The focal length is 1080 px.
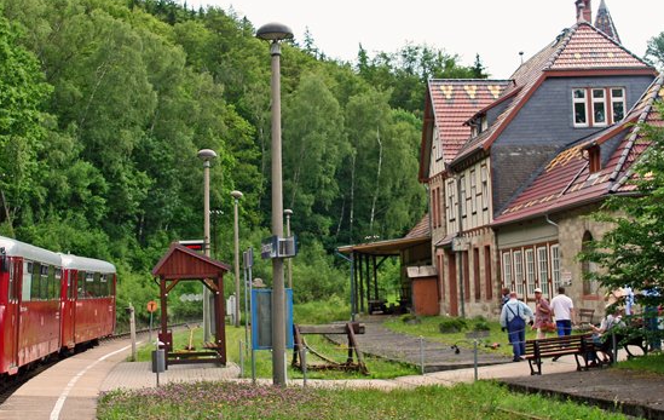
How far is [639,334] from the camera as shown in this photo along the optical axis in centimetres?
2060

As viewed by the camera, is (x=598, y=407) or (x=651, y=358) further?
(x=651, y=358)

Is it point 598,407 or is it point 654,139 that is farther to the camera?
point 654,139

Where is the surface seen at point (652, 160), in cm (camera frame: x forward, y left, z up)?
(2035, -592, 92)

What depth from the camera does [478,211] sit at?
141ft

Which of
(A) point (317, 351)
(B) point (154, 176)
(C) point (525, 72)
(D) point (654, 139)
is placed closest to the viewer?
(D) point (654, 139)

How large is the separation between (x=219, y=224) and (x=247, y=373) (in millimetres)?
56854

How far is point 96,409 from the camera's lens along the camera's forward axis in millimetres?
15882

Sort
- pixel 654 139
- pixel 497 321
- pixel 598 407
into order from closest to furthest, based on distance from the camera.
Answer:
pixel 598 407, pixel 654 139, pixel 497 321

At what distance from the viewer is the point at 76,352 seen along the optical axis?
33113 millimetres

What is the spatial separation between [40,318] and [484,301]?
77.2ft

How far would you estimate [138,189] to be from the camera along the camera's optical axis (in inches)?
2667

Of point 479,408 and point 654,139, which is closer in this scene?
point 479,408

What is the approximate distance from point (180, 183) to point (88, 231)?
12.8 meters

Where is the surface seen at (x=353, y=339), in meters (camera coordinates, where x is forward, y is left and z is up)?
(23.28, -0.46, -2.78)

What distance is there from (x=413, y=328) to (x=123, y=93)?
2992 cm

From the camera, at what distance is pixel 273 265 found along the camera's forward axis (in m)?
17.9

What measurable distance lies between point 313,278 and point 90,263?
38.7 meters

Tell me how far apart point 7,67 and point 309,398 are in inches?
1383

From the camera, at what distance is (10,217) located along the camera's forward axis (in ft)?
177

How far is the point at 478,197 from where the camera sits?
43.0 meters

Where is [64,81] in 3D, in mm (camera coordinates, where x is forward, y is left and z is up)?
(61598, 15413, 7398)

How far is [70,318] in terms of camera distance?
1103 inches
